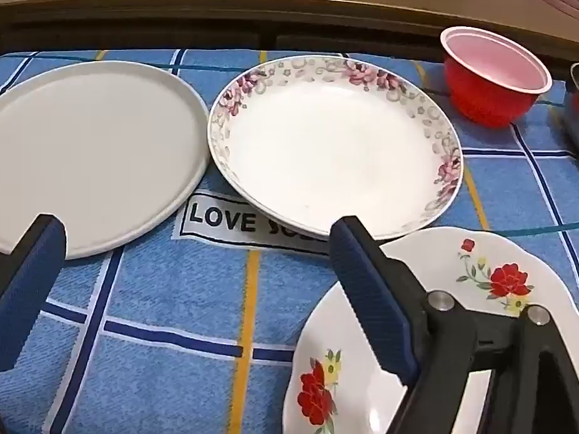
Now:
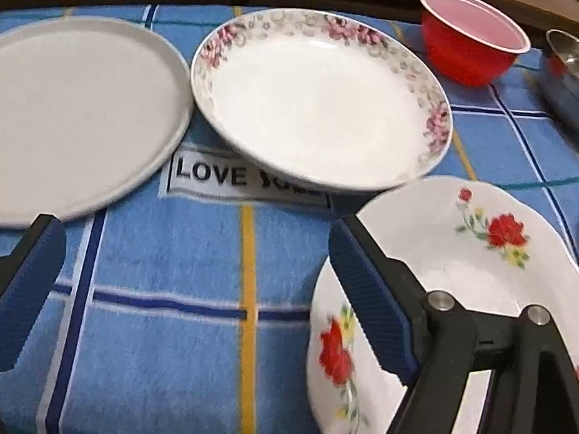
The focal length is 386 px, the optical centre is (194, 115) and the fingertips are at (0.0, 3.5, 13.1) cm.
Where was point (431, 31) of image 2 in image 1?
[453, 72]
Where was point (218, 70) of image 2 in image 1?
[237, 118]
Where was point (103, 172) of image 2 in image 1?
[124, 211]
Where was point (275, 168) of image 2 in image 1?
[281, 217]
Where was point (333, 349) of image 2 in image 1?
[314, 390]
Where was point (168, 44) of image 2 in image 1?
[192, 89]
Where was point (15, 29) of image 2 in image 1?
[50, 70]
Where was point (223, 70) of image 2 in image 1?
[242, 118]
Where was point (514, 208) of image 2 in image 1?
[519, 258]
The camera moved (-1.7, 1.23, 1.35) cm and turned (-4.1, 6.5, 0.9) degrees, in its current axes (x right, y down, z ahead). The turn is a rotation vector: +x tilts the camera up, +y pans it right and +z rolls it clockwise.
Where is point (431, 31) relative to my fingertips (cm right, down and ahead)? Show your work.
In image 1: (453, 72)
Lens distortion: too large to triangulate
Depth by eye ≈ 27.6 cm
Right of the camera ≈ 20.1 cm
Down from the camera ≈ -7.1 cm
From the fingertips = (right, down, depth) − fingertips = (20.1, -7.1, 27.6) − (0.0, 3.5, 13.1) = (20.1, -10.6, 14.5) cm
Between the fingers? no
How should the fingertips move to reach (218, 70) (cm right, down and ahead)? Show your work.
In image 1: (237, 118)
Lens distortion: small
Without the rotation = (237, 118) rotated by (4.1, -6.5, -0.9) degrees = (193, 90)
Parallax in x = 193 − 218 = -25 px
Pixels from centre = 193 − 194 = -1 px
Depth = (focal length × move right − pixels from centre × move ahead) / parallax = (386 × (-1.7) − (-1) × 1.35) / (-25) = (-656.2 − (-1.35)) / (-25) = -654.85 / (-25) = 26.2 cm
Right of the camera = (x − centre x) × depth / focal length = (218 − 194) × 26.2 / 386 = 1.6 cm
Down from the camera = (y − centre y) × depth / focal length = (70 − 115) × 26.2 / 386 = -3.1 cm
From the fingertips = (right, down, depth) − fingertips = (1.6, -3.1, 26.2) − (0.0, 3.5, 13.1) = (1.6, -6.6, 13.1) cm
Between the fingers? no
